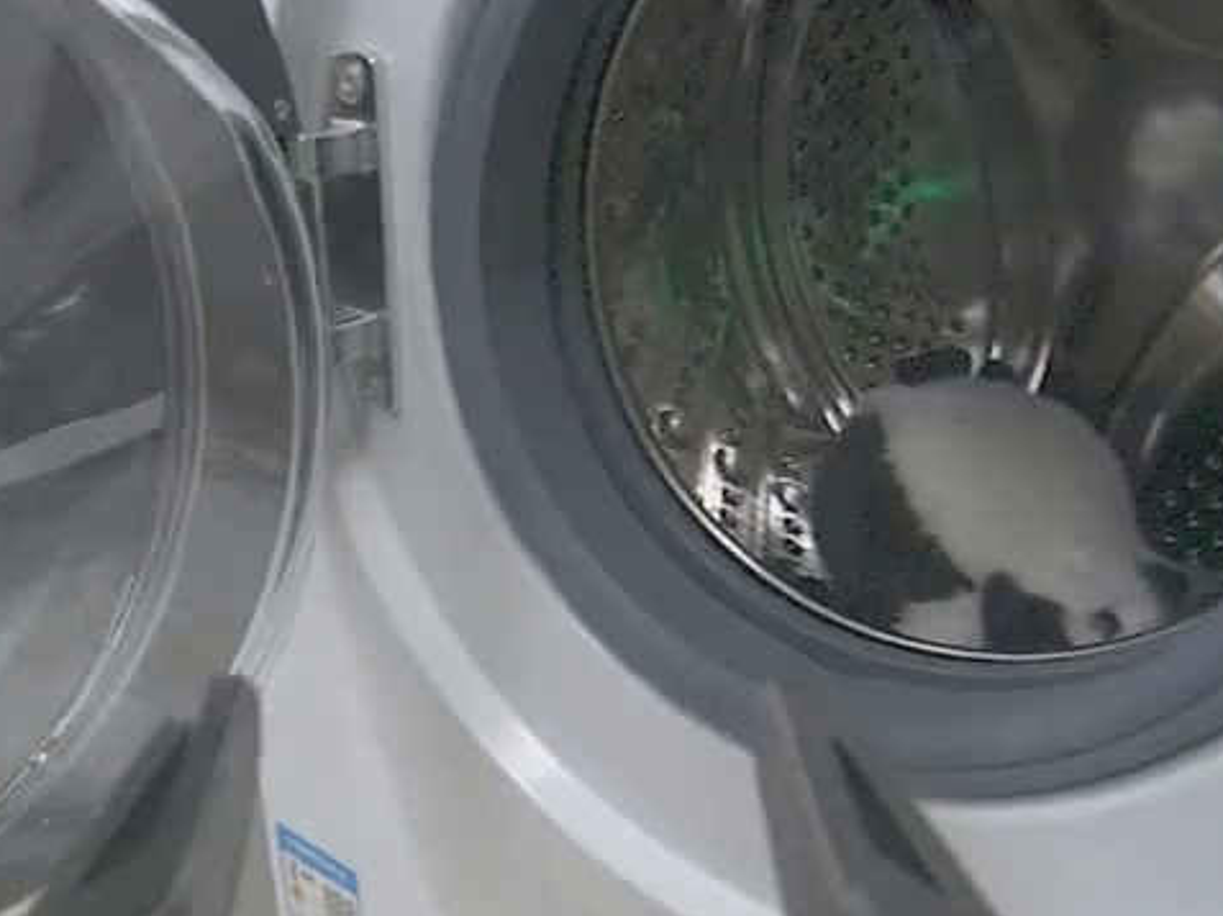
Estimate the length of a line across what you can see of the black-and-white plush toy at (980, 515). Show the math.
Physical size ~ 14.8 cm
Opposite edges: (814, 515), (1134, 515)
Apparent size = 1134 - 814 = 320 px
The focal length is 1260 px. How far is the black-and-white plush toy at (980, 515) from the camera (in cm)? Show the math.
Depth = focal length * physical size / apparent size = 1260 * 14.8 / 320 = 58.3 cm
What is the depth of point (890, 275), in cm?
73.8
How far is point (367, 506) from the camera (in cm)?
56.8
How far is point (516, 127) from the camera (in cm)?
45.8
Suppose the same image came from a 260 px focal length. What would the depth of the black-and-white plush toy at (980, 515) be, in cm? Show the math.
Depth = focal length * physical size / apparent size = 260 * 14.8 / 320 = 12.0 cm
